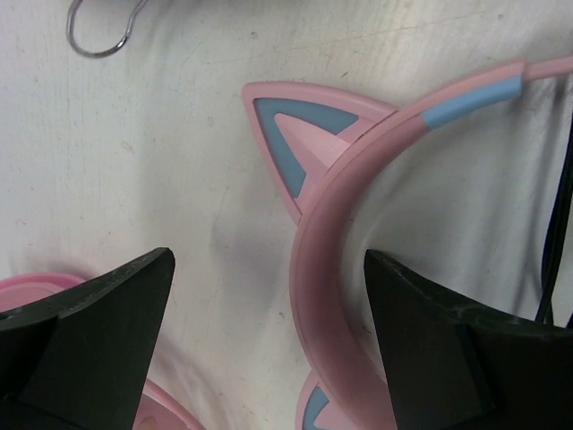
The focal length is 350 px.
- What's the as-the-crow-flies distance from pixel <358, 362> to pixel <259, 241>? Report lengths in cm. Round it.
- 7 cm.
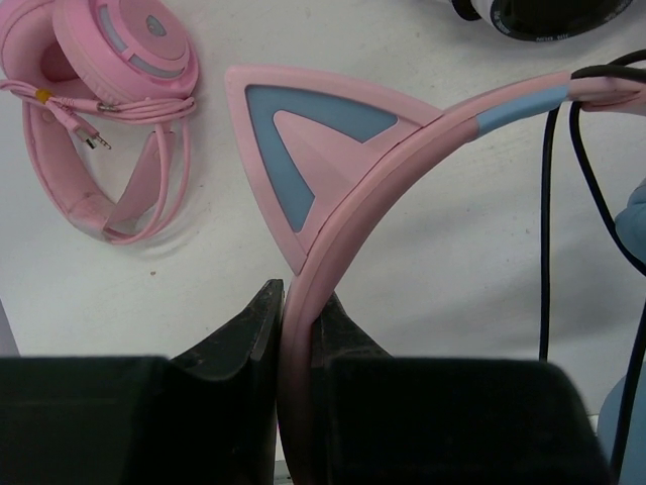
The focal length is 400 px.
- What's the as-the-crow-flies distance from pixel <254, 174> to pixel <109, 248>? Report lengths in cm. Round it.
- 37 cm.
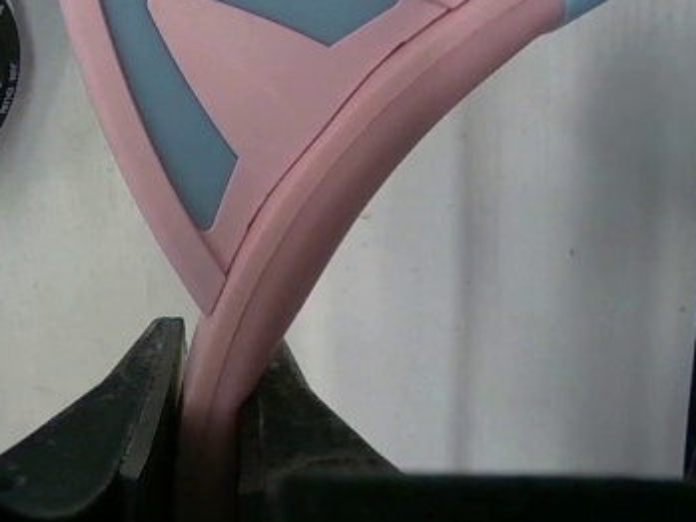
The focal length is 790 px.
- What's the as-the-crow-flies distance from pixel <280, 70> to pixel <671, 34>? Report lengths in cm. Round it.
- 18 cm.
